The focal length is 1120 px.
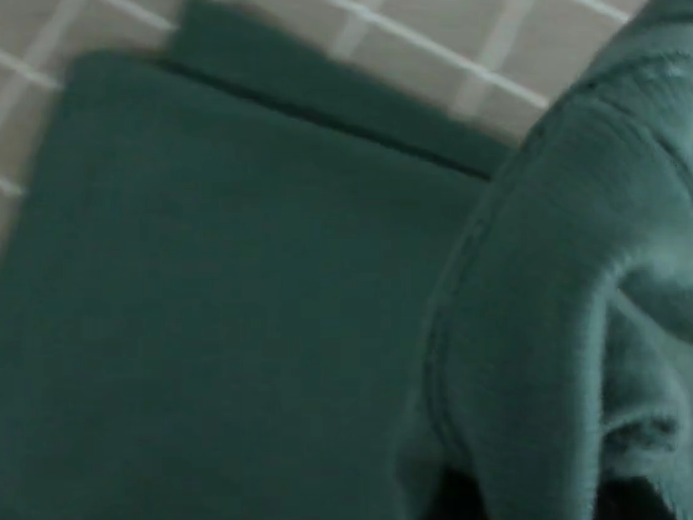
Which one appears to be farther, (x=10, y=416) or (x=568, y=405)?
(x=10, y=416)

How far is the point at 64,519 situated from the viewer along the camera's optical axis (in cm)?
35.2

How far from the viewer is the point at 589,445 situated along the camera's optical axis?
9.1cm

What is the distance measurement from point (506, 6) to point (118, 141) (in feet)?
0.466

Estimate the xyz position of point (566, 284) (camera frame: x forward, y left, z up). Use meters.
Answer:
(0.095, -0.019, -0.002)

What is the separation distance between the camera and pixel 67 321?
1.269 feet

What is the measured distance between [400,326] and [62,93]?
16.1 cm

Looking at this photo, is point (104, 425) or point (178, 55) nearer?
point (104, 425)

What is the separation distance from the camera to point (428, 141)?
374mm

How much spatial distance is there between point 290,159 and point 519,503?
11.72 inches

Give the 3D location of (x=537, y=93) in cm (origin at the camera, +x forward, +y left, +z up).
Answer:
(37.5, -6.4, 5.7)

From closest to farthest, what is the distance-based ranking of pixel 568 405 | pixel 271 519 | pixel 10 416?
pixel 568 405, pixel 271 519, pixel 10 416

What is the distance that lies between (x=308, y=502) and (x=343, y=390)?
3.4 cm

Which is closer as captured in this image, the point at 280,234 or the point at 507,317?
the point at 507,317

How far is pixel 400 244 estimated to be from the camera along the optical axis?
361mm

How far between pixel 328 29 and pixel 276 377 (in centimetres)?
13.1

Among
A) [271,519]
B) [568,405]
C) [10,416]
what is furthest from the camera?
[10,416]

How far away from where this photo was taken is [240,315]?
36.3 cm

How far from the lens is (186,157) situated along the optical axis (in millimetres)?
391

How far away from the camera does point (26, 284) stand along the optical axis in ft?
1.318

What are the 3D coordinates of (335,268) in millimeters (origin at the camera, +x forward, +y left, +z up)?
(362, 3, -3)

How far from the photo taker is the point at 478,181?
363 mm
